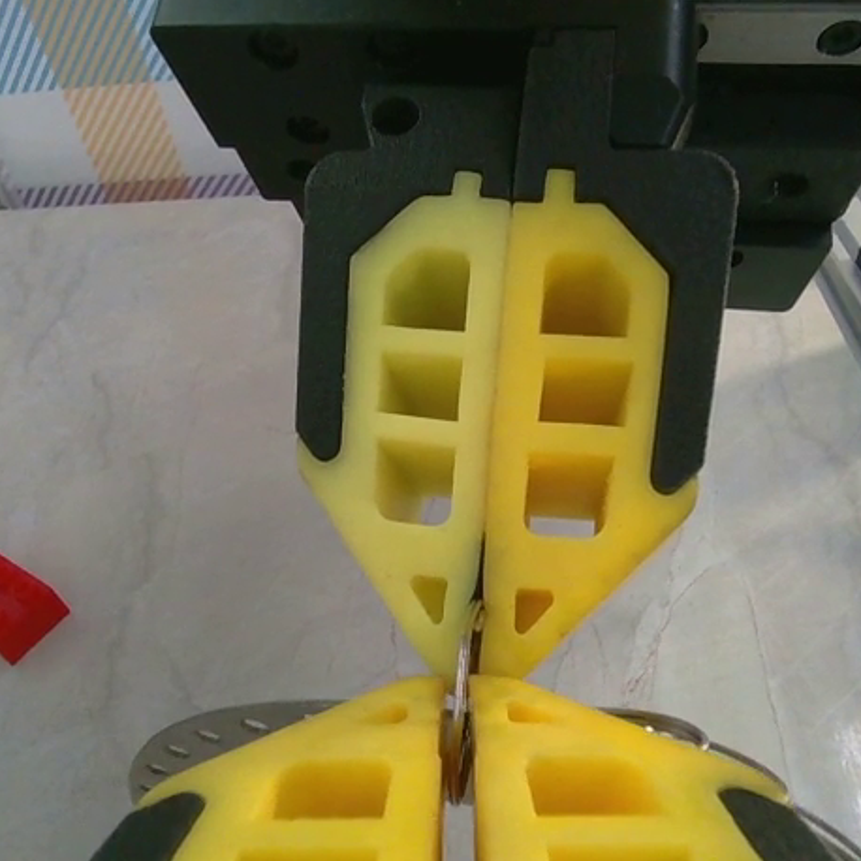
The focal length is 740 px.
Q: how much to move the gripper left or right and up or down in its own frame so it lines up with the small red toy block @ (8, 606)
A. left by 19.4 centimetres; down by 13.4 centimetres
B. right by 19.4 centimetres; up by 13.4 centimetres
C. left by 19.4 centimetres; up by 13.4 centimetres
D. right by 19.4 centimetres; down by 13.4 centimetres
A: A.
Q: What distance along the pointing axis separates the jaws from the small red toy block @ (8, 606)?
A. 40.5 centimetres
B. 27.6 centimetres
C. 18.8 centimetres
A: C.
